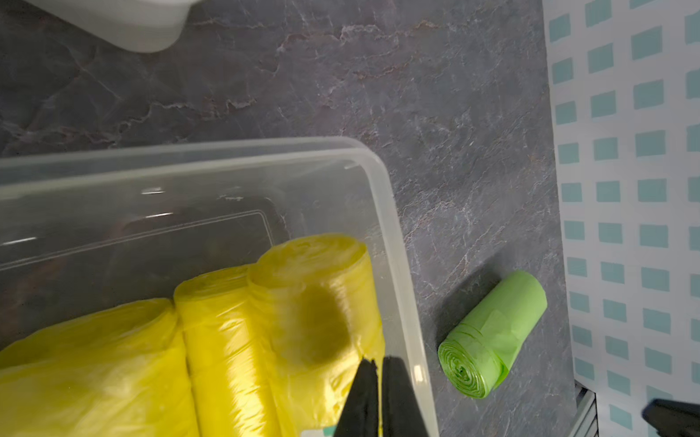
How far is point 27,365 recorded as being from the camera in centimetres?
9.8

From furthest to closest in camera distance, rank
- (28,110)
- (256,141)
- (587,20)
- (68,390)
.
(587,20) > (256,141) > (28,110) > (68,390)

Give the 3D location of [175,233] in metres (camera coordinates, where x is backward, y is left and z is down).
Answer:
(-0.158, 0.087, 0.007)

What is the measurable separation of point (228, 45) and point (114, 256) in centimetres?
11.5

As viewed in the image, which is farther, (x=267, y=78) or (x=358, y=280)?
(x=267, y=78)

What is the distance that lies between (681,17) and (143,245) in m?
0.569

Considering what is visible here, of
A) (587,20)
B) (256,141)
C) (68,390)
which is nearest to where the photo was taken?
(68,390)

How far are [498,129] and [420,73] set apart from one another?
12.6 centimetres

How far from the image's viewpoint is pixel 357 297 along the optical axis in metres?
0.107

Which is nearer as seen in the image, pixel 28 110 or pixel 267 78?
pixel 28 110

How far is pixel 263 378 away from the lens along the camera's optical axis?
0.136 m

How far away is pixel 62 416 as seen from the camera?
9.8cm

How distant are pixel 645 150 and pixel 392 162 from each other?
1.287ft

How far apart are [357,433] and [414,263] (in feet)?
0.630

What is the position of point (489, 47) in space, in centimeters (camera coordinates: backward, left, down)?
(-30.3, -15.1, -17.2)

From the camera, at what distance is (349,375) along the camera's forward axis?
0.338 ft

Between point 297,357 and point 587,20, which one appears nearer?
point 297,357

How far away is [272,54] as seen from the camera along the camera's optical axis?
7.11 inches

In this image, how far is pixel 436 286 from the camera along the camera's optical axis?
266 mm

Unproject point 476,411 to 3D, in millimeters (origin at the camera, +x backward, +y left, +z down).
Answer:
(-304, -133, 189)

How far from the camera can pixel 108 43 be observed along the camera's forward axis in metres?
0.143

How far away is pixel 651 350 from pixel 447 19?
0.528 meters

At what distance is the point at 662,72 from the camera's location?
0.337 m
